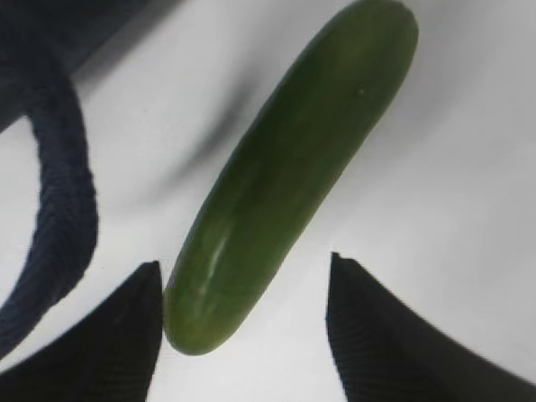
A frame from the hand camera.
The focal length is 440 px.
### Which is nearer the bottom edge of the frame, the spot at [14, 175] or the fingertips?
the fingertips

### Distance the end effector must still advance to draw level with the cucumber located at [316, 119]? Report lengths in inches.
2.6

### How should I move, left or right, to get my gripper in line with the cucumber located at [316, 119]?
right

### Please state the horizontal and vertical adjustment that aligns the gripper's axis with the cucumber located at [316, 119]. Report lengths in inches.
1.1 right and 1.2 up

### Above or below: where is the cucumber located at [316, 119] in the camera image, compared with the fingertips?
above

